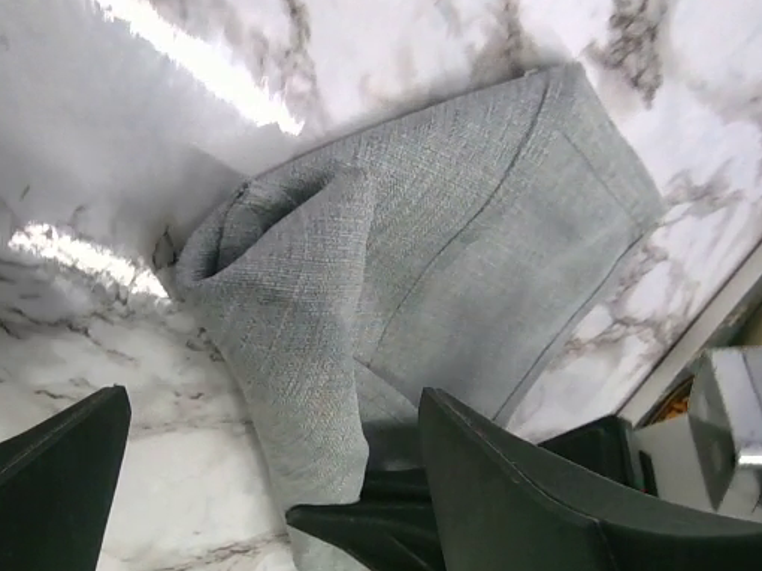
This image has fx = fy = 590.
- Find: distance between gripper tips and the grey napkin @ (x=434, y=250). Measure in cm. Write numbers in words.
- Eleven centimetres
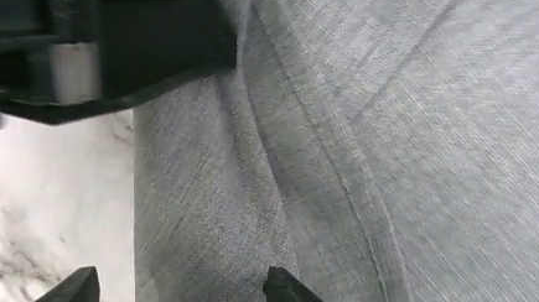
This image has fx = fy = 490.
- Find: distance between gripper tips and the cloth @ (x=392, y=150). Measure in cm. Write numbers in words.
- Eight centimetres
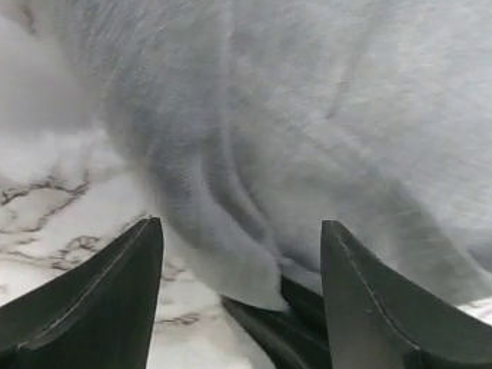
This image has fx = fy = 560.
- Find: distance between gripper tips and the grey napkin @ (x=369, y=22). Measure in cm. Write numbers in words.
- Nine centimetres
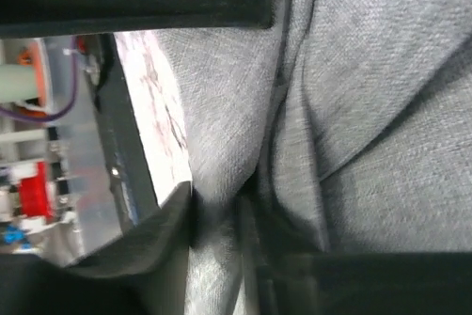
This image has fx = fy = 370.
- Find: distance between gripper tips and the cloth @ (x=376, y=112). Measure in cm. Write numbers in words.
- Eight centimetres
